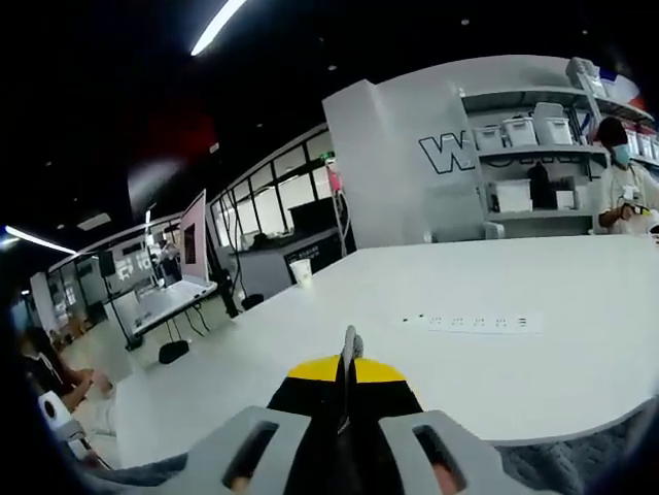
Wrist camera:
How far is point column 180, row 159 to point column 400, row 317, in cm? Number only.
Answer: 62.4
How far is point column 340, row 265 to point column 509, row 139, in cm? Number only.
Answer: 184.1
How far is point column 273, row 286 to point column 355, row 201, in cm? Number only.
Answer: 143.5
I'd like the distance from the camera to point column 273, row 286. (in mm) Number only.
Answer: 2431
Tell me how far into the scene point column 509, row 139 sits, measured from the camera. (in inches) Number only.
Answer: 50.0
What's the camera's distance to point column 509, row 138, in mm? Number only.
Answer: 1254
